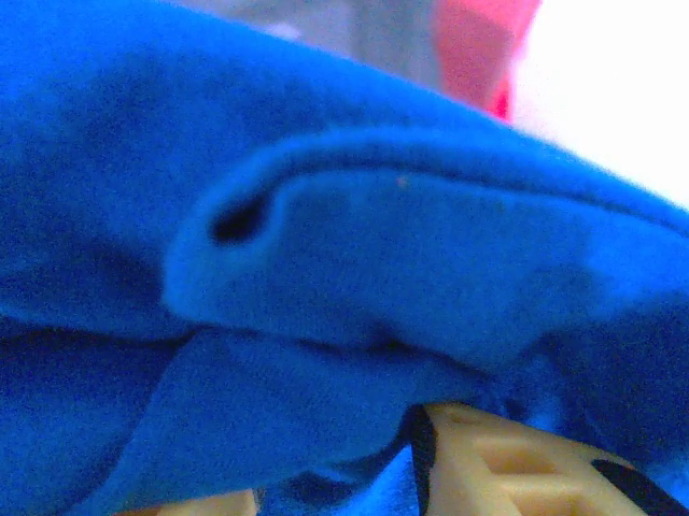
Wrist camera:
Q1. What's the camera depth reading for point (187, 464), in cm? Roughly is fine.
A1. 6

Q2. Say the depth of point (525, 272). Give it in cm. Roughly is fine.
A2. 7

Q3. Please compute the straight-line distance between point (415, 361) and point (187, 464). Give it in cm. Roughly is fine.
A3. 4

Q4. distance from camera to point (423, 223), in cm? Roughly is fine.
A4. 6

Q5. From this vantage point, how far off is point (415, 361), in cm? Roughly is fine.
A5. 8

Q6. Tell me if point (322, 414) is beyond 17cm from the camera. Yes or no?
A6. no

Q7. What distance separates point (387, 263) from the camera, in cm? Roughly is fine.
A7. 7

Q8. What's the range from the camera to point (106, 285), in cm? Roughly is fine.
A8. 7

